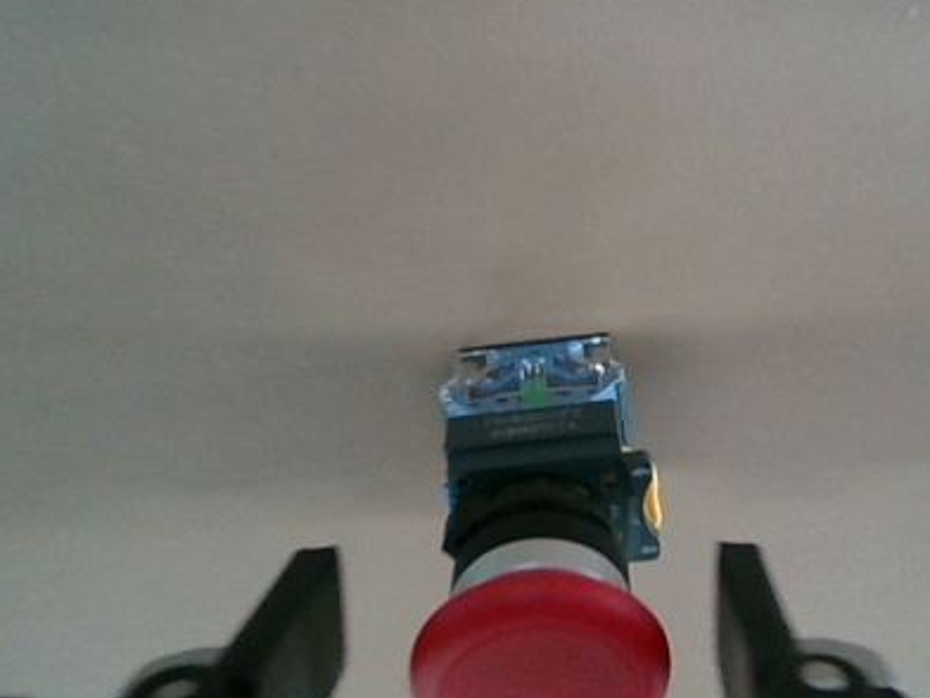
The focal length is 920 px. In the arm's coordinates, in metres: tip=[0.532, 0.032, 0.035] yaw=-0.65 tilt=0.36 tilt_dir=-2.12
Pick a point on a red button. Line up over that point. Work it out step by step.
Red button: at (542, 668)
Where the gripper would land: (530, 588)
Error right in the image ≈ 0.003 m
Error up in the image ≈ 0.013 m, ignoring height (the point only appears below the landing spot because of the viewpoint)
Image right, in the arm's axes = (cos(yaw), sin(yaw)) = (cos(-0.65), sin(-0.65)) = (0.796, -0.605)
Image up, in the arm's axes = (-sin(yaw), cos(yaw)) = (0.605, 0.796)
Move = error right · image right + error up · image up = 0.003 · (0.796, -0.605) + 0.013 · (0.605, 0.796) = (0.010, 0.009) m
Goal = tip + move = (0.532, 0.032) + (0.010, 0.009) = (0.542, 0.041) m
Distance to move = √(0.010² + 0.009²) = 0.013 m
Already lined up (within 0.02 m)? 0.013 < 0.02, so yes
